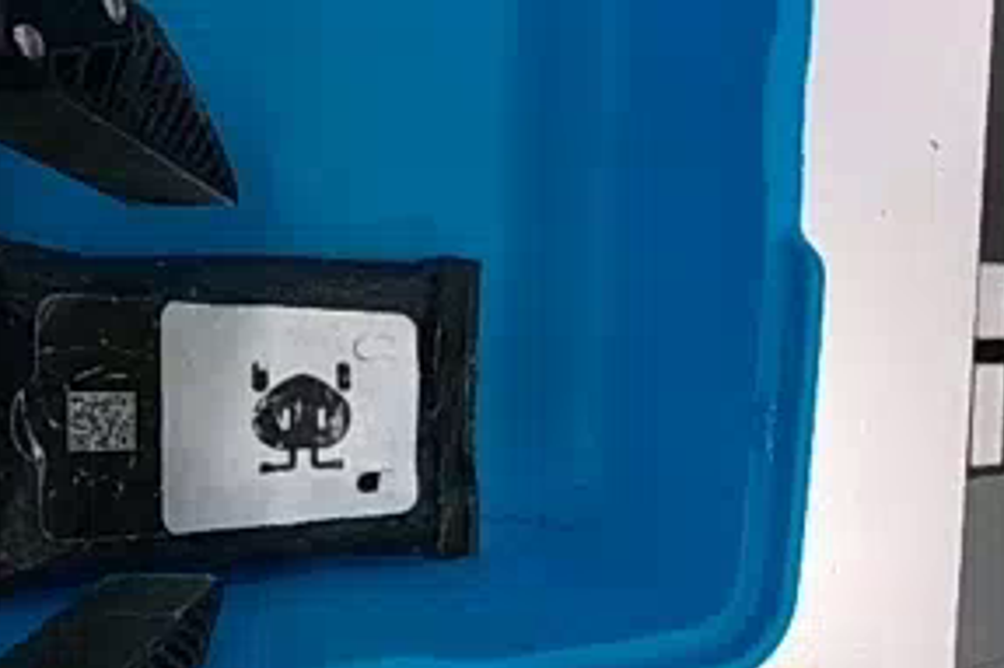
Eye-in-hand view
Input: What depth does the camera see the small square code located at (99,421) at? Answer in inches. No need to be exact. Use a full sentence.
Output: Relative to the camera, the small square code located at (99,421) sits at a depth of 7in.
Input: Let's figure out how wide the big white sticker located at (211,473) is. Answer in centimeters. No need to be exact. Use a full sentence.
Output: A gripper closing on the big white sticker located at (211,473) needs an opening of about 6cm.
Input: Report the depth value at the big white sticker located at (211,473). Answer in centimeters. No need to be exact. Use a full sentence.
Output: The big white sticker located at (211,473) has a depth from the camera of 18cm.
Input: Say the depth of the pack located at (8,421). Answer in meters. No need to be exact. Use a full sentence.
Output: The z-distance from the camera to the pack located at (8,421) is 0.17m.
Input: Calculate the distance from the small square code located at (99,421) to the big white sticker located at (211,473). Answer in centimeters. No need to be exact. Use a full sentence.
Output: Measured point to point, the small square code located at (99,421) and the big white sticker located at (211,473) are 3cm apart.
